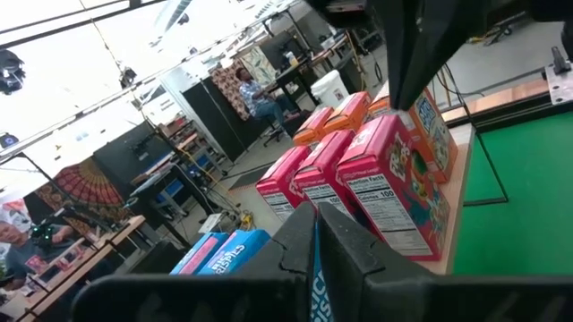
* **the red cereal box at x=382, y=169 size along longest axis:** 13.4 cm
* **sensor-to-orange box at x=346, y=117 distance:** 35.4 cm
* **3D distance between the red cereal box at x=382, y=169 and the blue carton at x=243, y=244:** 12.3 cm
